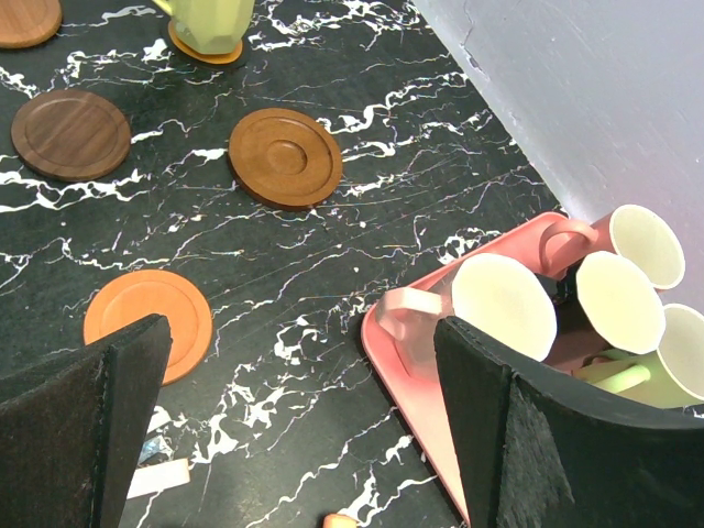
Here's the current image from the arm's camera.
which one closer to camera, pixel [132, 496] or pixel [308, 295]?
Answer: pixel [132, 496]
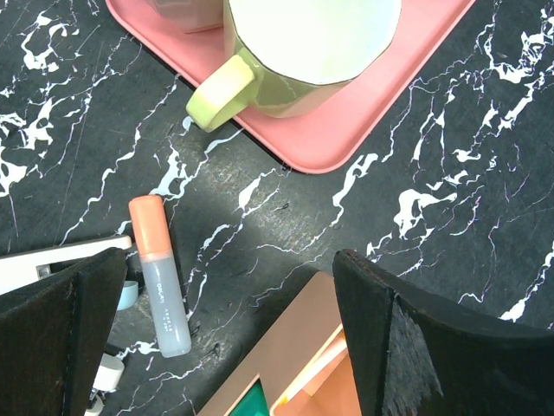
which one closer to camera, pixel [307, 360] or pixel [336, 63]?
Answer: pixel [336, 63]
